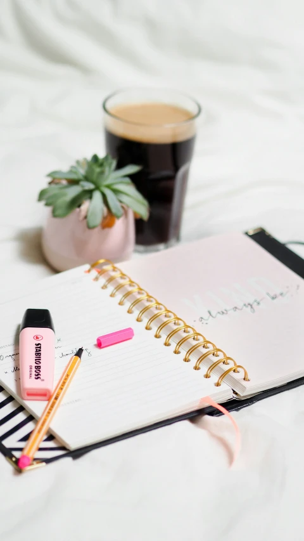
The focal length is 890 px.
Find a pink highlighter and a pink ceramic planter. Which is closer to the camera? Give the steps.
Pink highlighter: pixel (37, 354), depth ≈ 74.6 cm
Pink ceramic planter: pixel (86, 241), depth ≈ 89.6 cm
Depths: 74.6 < 89.6
Closer to the camera: pink highlighter
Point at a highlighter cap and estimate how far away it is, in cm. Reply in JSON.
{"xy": [37, 319], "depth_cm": 78.0}
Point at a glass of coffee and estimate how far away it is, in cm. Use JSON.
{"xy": [156, 154], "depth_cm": 94.2}
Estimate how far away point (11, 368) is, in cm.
74.8
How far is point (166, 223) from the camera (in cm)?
100.8
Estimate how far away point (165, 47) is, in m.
1.301
